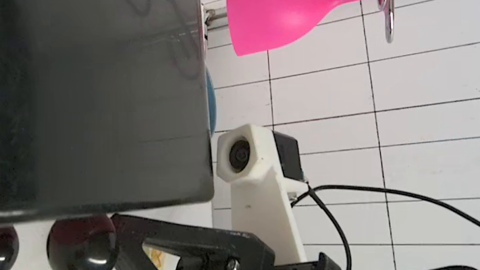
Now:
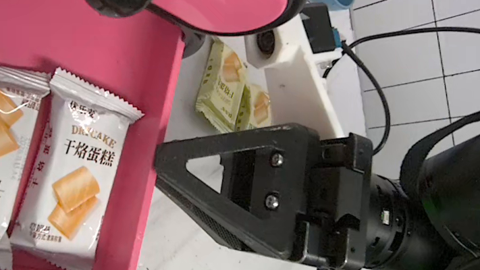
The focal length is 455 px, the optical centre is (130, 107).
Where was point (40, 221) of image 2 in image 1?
out of view
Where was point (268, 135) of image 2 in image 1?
moved
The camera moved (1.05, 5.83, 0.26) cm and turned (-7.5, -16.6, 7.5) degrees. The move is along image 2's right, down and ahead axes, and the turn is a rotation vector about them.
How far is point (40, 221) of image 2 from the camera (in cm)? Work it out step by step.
In image 1: out of view, so can't triangulate
Estimated depth: about 19.9 cm
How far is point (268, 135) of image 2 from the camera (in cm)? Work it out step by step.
In image 1: it moved, so can't triangulate
Estimated depth: about 23.2 cm
